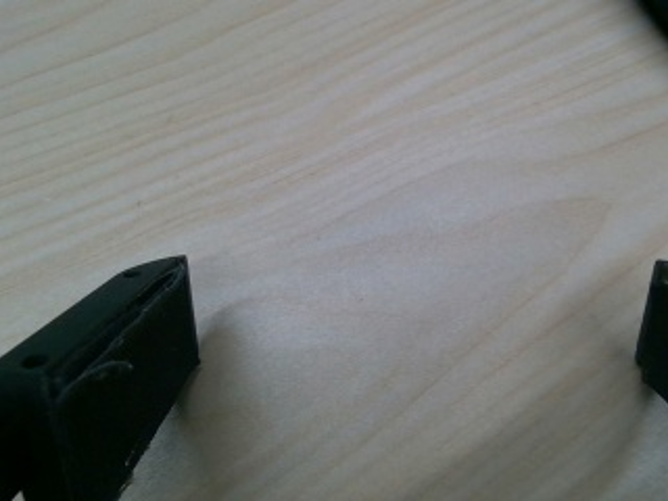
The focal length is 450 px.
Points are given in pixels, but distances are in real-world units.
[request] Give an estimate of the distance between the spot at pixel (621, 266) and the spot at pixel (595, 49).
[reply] about 7.4 cm
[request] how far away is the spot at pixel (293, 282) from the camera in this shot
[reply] about 10.7 cm
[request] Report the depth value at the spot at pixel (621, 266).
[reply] about 10.2 cm
